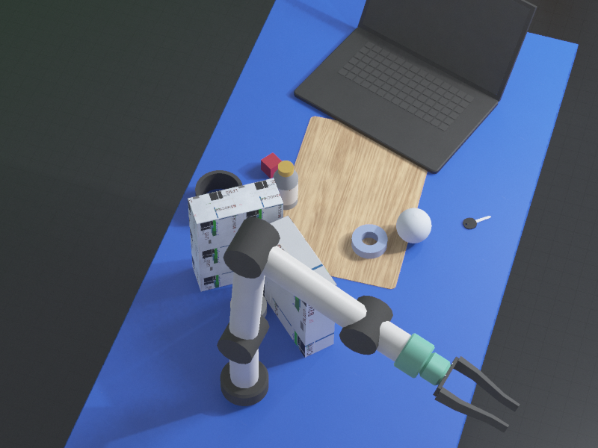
- nearest pick (the spot at pixel [593, 208], the box seen at [223, 224]): box seen at [223, 224]
- the spot at pixel [392, 72] depth estimate (feet): 10.6
- depth at the key seen at [472, 222] (feet): 9.9
- the bottle seen at [287, 184] distance from viewpoint (feet): 9.8
- the ball seen at [413, 225] depth from viewpoint (feet): 9.7
